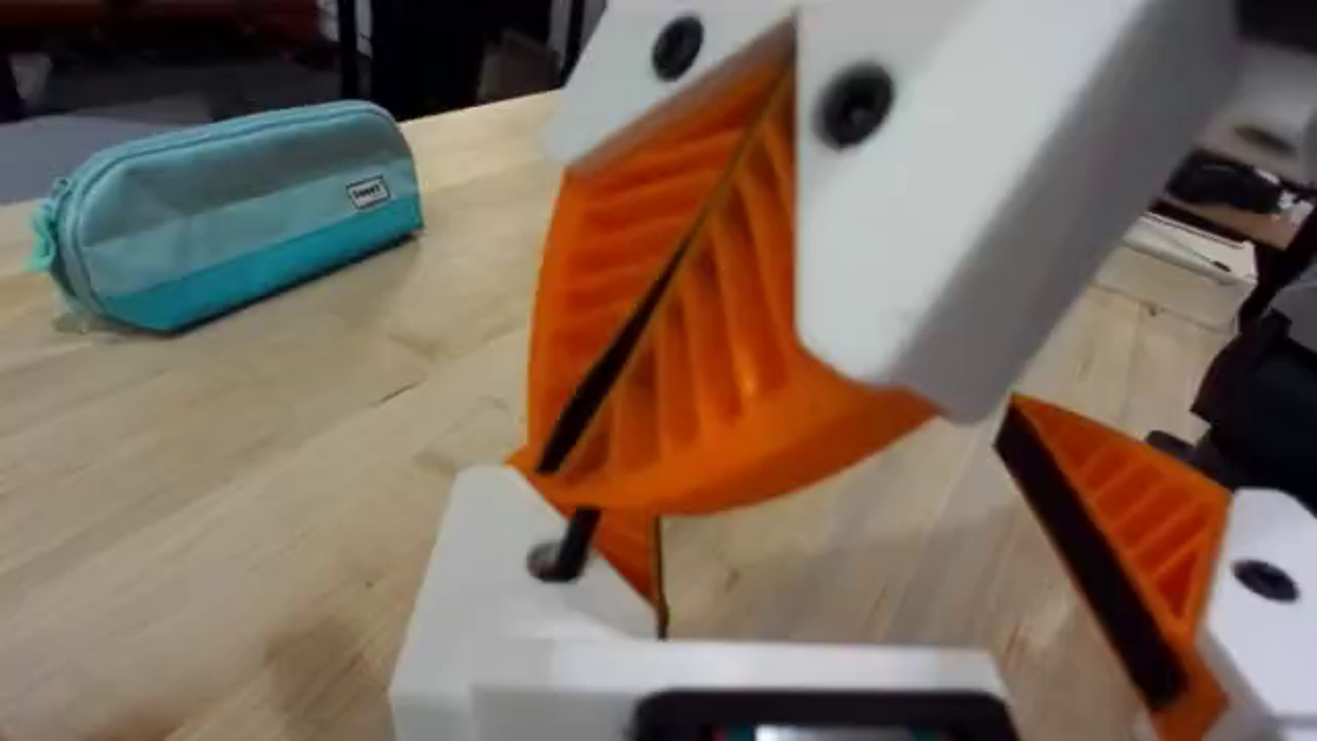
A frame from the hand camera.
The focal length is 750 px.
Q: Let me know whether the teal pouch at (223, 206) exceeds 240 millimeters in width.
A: No.
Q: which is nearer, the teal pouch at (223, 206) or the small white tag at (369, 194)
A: The teal pouch.
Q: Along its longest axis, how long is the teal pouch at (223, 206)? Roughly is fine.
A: 217 millimeters.
